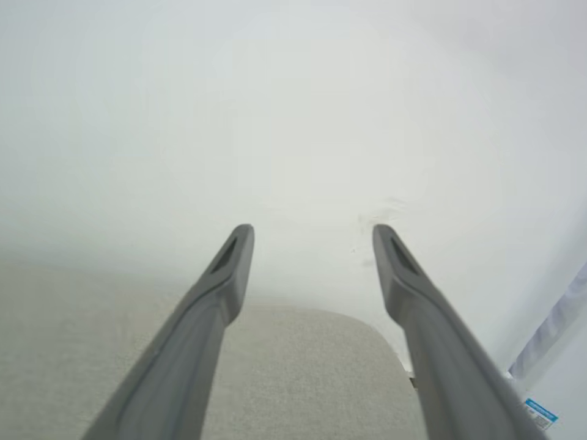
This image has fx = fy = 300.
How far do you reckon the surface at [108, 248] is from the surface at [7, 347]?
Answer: 29 cm
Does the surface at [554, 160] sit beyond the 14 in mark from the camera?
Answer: yes
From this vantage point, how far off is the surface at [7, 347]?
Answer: 30 cm
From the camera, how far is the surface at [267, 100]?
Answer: 47 cm
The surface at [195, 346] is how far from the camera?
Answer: 7 cm
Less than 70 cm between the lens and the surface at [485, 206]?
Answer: yes
